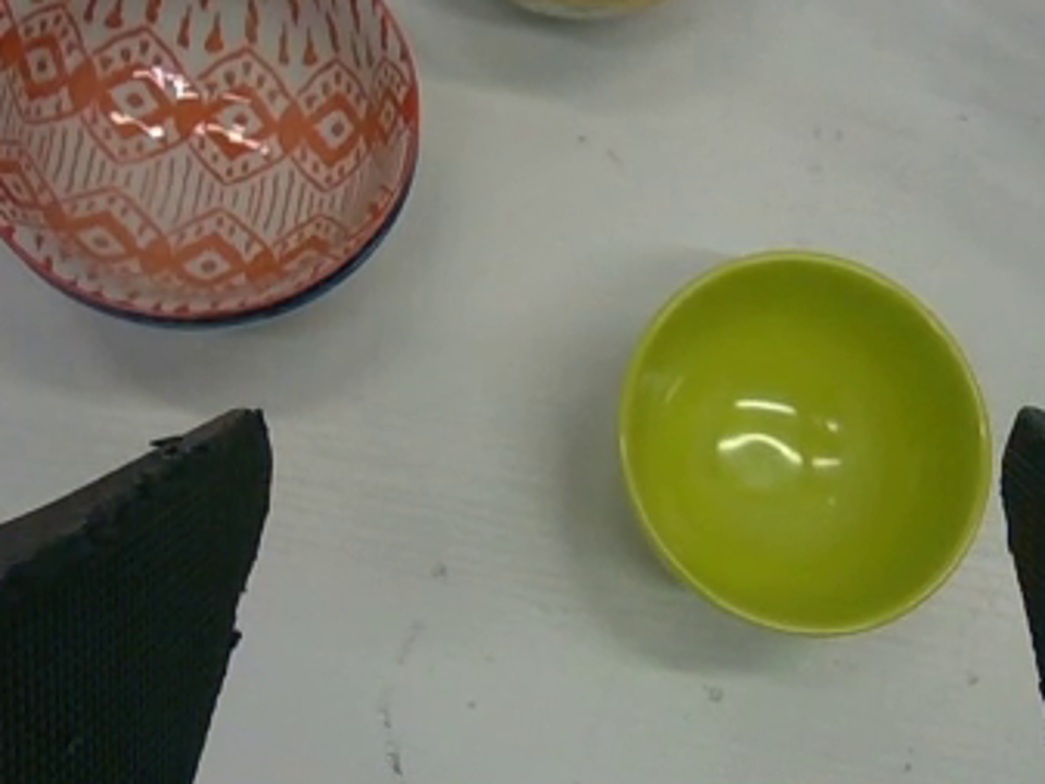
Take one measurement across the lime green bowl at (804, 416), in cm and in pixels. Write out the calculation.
Physical size ≈ 11.0 cm
Opposite edges: (806, 255), (806, 630)
Apparent size = 630 − 255 = 375 px
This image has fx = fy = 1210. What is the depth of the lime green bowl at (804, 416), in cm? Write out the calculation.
Distance = focal length × physical size / apparent size = 1210 × 11.0 / 375 = 35.5 cm
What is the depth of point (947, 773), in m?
0.385
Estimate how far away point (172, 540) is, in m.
0.115
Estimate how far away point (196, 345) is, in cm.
37.6
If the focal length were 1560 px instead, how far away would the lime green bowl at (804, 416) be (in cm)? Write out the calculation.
Distance = focal length × physical size / apparent size = 1560 × 11.0 / 375 = 45.8 cm
